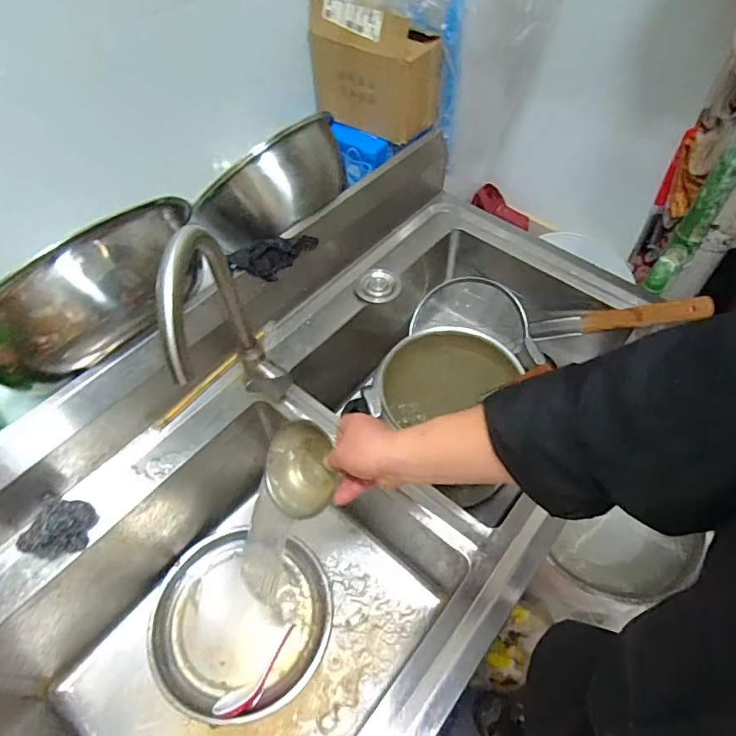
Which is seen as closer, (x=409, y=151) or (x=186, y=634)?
(x=186, y=634)

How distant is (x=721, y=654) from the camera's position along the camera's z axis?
0.823 ft

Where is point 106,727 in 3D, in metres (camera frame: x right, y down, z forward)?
(-0.390, 0.537, 0.763)

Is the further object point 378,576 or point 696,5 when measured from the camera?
point 696,5

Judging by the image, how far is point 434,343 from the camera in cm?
91.7

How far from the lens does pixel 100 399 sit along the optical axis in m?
0.707

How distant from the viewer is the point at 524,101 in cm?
119.0

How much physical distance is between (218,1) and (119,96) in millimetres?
435

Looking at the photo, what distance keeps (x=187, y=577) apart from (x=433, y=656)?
0.480 m

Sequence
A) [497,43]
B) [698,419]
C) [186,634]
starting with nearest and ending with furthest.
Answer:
[698,419], [186,634], [497,43]

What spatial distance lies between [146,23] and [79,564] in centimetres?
126.0

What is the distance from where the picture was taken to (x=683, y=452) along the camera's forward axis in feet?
1.048

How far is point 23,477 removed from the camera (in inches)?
26.41

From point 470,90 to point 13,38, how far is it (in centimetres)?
114.1

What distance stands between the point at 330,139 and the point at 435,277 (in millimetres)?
388

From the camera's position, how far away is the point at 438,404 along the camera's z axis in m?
0.861

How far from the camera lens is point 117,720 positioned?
0.768m

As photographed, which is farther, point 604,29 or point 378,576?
point 604,29

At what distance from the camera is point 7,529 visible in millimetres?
679

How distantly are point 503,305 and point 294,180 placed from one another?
0.514 metres

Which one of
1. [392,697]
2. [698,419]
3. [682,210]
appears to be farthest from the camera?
[682,210]

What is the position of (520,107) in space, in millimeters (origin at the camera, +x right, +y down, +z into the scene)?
(371, -629, 1201)

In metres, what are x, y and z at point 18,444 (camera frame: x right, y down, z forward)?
(-0.439, 0.096, 0.652)
